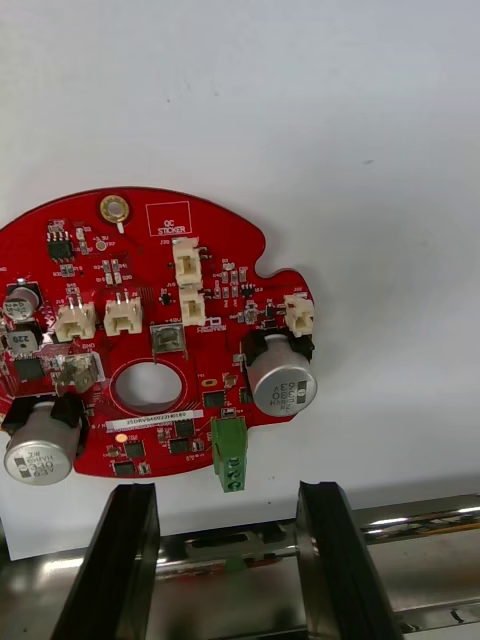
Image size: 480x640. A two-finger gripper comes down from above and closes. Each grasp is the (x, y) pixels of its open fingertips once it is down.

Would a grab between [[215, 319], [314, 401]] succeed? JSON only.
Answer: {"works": true}

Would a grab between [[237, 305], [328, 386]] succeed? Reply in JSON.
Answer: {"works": true}

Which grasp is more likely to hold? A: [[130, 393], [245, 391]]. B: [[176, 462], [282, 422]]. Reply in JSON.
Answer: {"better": "B", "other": "misses"}

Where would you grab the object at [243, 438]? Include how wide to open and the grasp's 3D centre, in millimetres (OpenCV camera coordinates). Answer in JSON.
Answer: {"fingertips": [[177, 447], [279, 445]], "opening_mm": 31, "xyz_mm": [0, 41, 118]}

